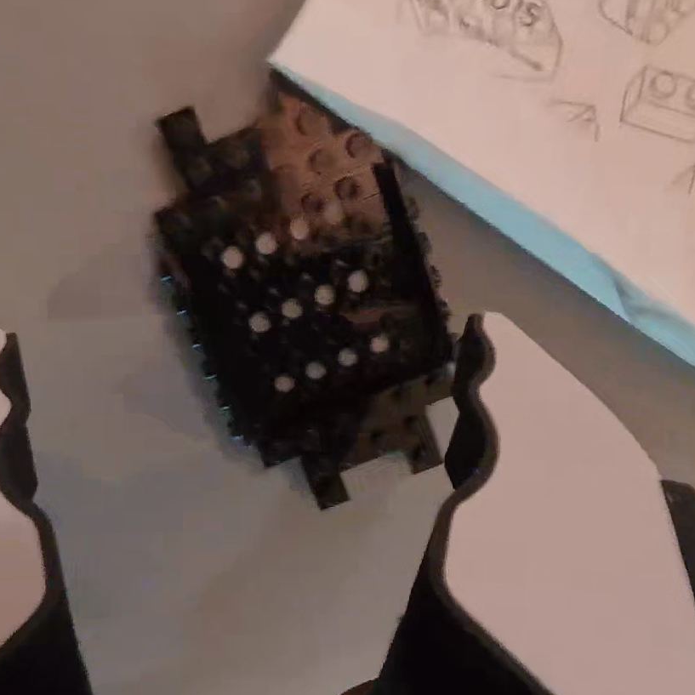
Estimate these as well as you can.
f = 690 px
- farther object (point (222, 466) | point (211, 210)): Point (222, 466)
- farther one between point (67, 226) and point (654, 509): Point (67, 226)
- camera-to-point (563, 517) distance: 9 centimetres
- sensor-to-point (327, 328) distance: 15 centimetres
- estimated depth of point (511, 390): 11 centimetres
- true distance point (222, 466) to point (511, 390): 8 centimetres
